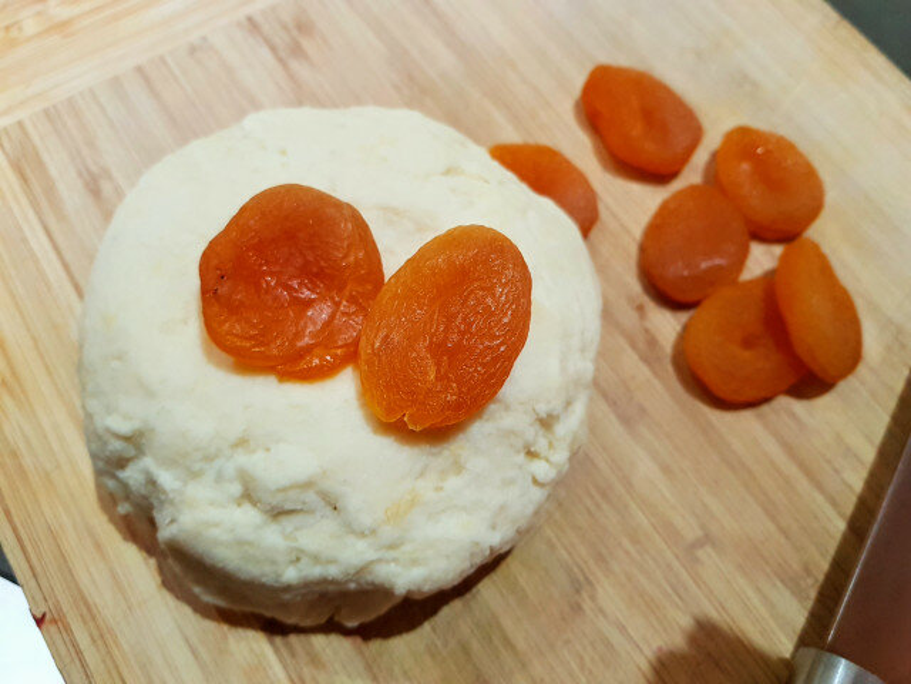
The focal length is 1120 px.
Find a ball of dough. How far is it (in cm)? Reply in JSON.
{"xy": [319, 445], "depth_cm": 22.5}
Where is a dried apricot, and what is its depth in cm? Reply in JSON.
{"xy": [446, 329], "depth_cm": 21.9}
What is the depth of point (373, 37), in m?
0.309
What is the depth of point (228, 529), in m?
0.230
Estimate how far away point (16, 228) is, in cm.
28.1
